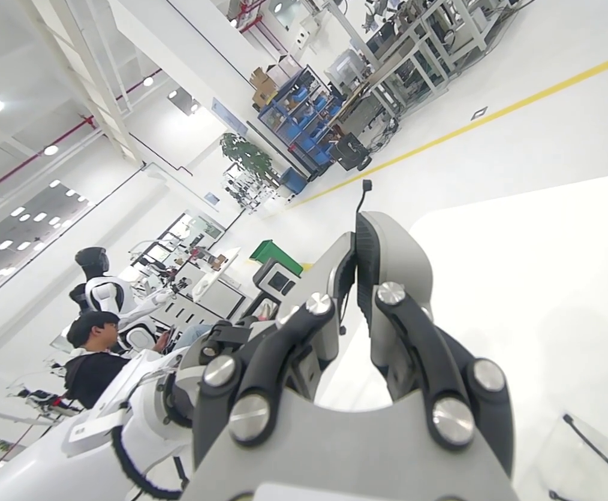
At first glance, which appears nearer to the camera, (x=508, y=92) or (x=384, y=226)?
(x=384, y=226)

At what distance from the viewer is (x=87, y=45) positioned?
4.523m

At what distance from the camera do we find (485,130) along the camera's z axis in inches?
67.06

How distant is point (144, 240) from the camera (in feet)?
20.794

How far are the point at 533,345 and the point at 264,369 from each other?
0.970 feet

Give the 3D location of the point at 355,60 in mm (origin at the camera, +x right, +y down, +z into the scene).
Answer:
(736, -2695, 3494)

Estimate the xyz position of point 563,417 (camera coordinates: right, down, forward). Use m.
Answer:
(0.192, 0.124, 0.174)

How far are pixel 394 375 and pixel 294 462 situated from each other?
4.1 cm

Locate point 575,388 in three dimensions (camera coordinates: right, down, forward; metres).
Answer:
(0.227, 0.116, 0.194)

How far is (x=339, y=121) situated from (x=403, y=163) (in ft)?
5.653

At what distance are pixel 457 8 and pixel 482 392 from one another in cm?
397.3

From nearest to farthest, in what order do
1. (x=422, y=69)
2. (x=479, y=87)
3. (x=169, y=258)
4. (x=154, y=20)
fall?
(x=479, y=87), (x=422, y=69), (x=154, y=20), (x=169, y=258)

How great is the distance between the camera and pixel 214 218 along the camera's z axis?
255.29 inches

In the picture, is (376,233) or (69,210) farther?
(69,210)

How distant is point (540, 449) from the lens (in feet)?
0.640

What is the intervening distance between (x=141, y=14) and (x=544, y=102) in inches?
192.92

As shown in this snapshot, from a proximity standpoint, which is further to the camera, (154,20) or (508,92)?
(154,20)

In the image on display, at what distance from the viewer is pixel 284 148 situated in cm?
449.6

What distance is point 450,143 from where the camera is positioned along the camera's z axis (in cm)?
201.8

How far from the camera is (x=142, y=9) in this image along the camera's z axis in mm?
3789

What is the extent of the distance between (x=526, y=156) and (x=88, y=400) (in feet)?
9.933

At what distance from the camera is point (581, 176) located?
946 millimetres

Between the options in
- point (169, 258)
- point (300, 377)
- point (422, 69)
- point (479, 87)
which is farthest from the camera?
point (169, 258)
